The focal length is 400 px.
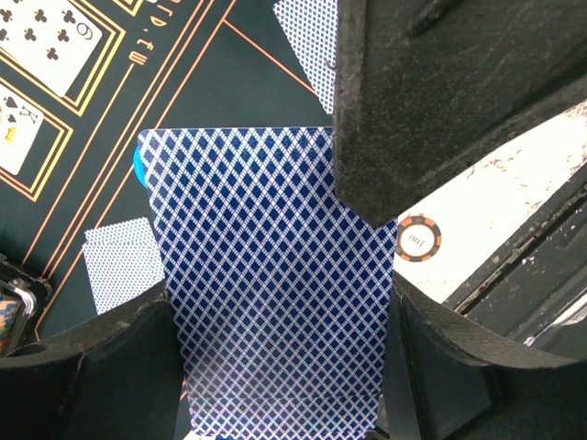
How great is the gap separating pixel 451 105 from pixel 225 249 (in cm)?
6.8

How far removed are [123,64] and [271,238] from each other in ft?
0.893

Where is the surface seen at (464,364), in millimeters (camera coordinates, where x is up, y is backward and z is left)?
(-24, -65, -29)

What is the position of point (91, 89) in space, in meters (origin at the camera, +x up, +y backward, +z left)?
(0.104, -0.321, 0.161)

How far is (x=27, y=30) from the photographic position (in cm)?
31.1

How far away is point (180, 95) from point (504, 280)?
12.28 inches

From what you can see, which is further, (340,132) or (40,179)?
(40,179)

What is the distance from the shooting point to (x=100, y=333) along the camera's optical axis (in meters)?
0.084

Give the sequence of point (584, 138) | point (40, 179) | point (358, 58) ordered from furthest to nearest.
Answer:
point (40, 179)
point (584, 138)
point (358, 58)

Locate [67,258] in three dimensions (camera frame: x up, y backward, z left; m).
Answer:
(-0.036, -0.371, 0.209)

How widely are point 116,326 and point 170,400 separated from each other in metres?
0.037

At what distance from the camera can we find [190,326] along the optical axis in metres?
0.118

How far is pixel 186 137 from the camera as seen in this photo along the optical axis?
10.0 cm

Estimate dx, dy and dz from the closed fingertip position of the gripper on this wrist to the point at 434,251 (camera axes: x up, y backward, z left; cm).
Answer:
(-0.6, -17.6, -11.9)

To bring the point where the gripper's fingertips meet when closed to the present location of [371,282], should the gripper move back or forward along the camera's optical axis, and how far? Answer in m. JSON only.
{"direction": "back", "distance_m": 0.039}

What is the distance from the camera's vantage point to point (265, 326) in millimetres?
116

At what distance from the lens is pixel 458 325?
0.089 m

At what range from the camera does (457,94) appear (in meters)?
0.061

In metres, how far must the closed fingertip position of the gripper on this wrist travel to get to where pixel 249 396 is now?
0.044

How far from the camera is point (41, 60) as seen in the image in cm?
31.8

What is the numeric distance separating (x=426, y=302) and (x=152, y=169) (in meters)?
0.079

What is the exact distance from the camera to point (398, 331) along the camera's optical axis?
107mm

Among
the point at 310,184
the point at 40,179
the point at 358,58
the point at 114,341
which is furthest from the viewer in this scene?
the point at 40,179

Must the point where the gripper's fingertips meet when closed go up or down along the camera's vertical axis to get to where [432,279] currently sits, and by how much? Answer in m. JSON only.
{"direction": "down", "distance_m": 0.031}

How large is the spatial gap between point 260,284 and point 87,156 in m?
0.289

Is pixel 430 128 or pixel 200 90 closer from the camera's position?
pixel 430 128

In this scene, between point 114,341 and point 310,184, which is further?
point 310,184
